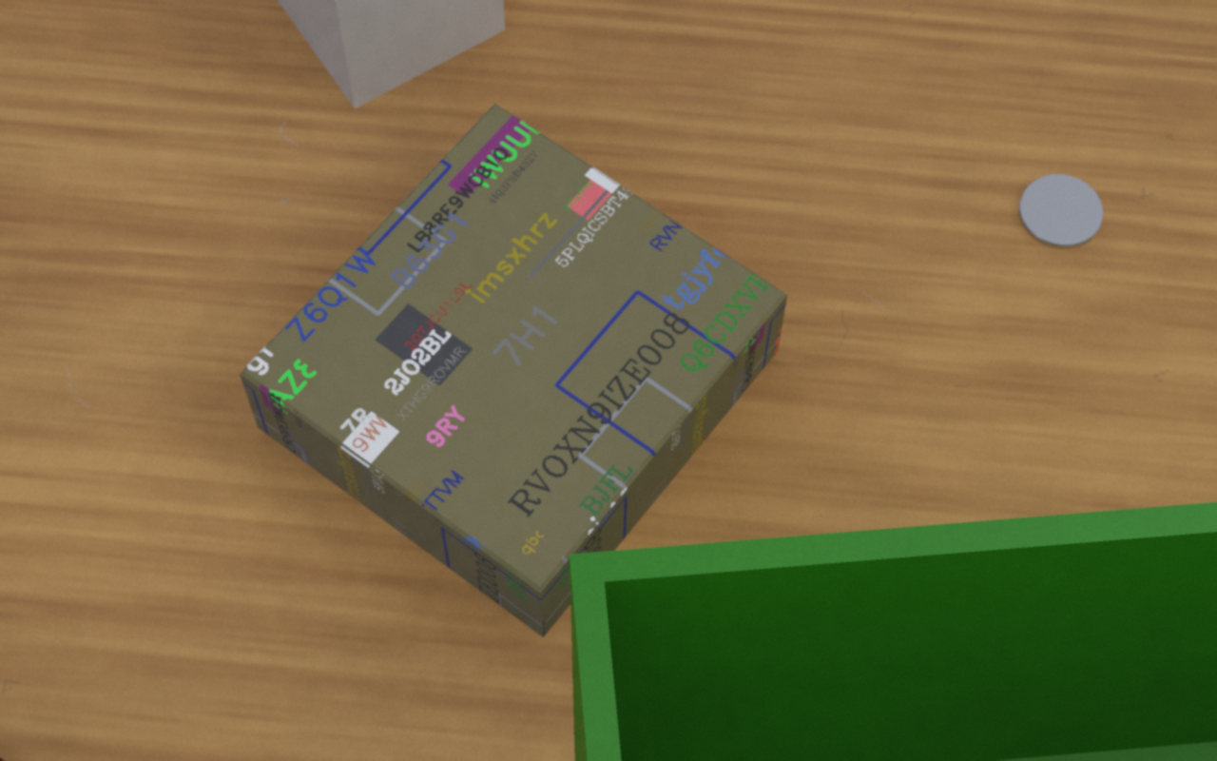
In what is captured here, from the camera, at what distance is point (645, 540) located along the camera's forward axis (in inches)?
17.32

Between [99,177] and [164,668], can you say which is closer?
[164,668]

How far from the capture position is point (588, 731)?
29.8cm

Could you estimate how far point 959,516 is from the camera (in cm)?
44.3

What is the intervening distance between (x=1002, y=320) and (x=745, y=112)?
7.8 centimetres

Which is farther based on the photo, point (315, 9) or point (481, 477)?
point (315, 9)

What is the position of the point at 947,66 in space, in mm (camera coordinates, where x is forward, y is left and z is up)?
(494, -80, 74)

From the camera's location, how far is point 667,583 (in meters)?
0.311

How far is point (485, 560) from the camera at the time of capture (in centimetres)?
41.4

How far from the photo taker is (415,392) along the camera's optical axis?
0.424 m

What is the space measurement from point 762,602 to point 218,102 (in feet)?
0.738

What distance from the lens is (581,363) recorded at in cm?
42.8

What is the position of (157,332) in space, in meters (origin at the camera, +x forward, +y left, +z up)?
(0.461, 0.099, 0.011)

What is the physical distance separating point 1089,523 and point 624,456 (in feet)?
0.415

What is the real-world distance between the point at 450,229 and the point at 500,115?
0.100ft

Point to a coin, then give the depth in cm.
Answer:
(1060,211), 47.4 cm

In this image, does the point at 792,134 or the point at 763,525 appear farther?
the point at 792,134

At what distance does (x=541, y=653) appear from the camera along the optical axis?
429mm
